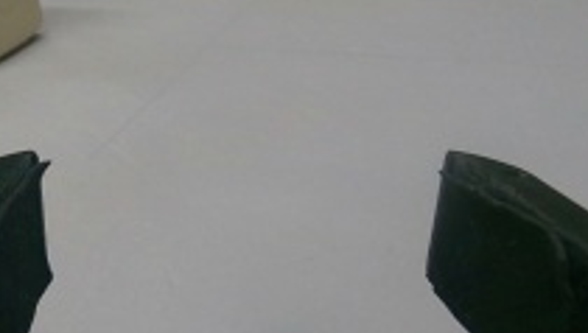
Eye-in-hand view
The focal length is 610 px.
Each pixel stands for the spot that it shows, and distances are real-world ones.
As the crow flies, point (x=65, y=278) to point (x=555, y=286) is 16.5 centimeters.
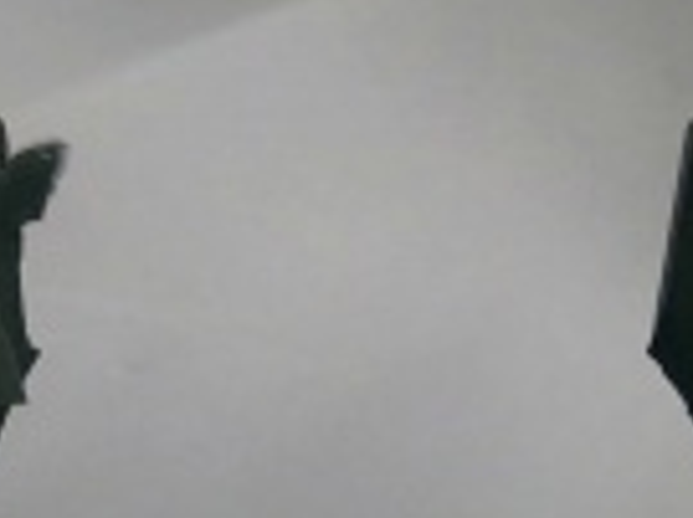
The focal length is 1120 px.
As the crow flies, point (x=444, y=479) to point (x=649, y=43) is 14.1 centimeters.
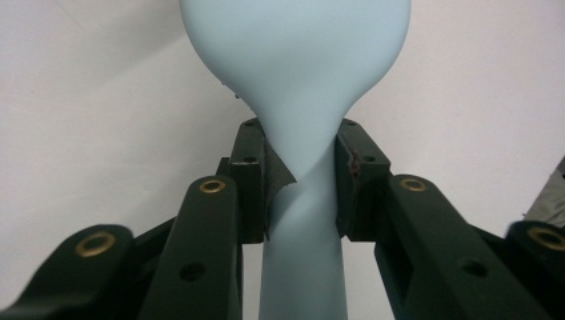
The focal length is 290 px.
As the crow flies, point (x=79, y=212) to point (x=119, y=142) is 4.1 centimeters.
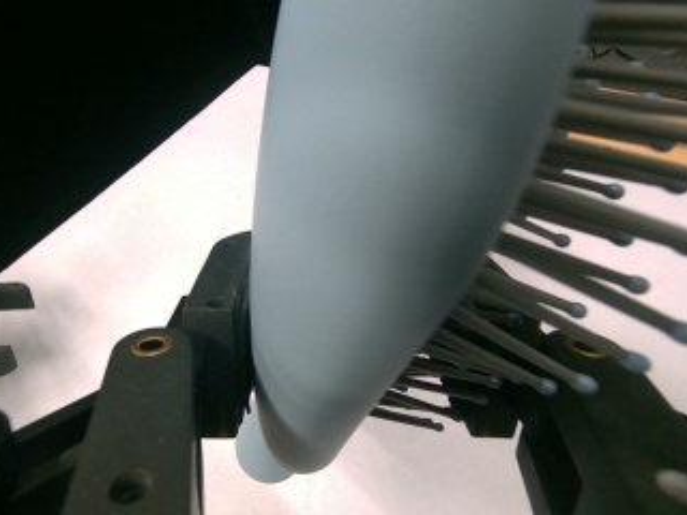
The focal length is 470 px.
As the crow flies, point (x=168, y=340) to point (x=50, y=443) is 2.1 centimeters.
